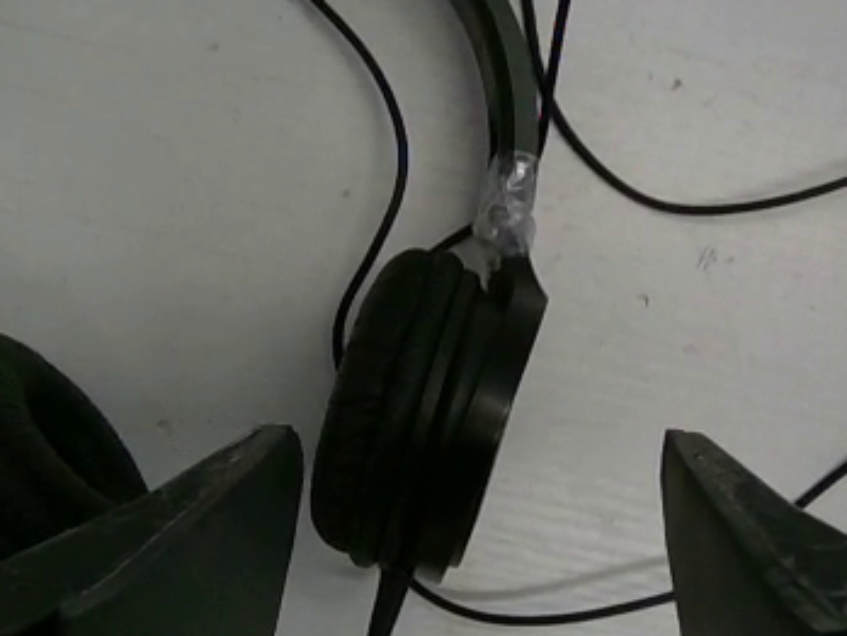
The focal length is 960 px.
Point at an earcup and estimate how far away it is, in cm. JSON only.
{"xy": [360, 467], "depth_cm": 17.8}
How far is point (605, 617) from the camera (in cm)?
25.3
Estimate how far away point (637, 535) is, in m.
0.252
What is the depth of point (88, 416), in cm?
20.6
